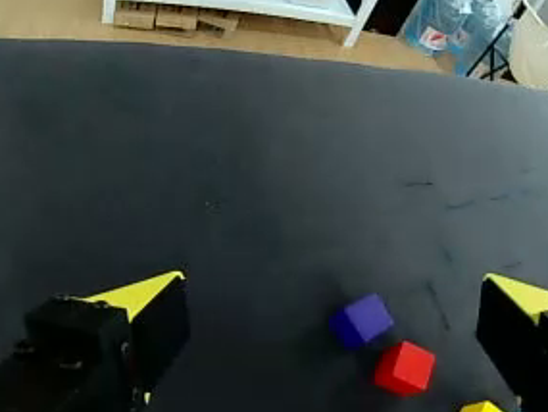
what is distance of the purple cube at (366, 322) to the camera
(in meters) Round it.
0.27 m.
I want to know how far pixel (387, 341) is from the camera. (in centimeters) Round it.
30 cm.
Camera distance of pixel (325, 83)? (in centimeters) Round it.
44 cm.
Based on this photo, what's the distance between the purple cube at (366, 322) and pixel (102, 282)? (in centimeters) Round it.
18 cm.
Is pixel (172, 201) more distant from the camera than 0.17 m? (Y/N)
Y.
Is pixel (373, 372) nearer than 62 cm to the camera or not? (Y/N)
Y.
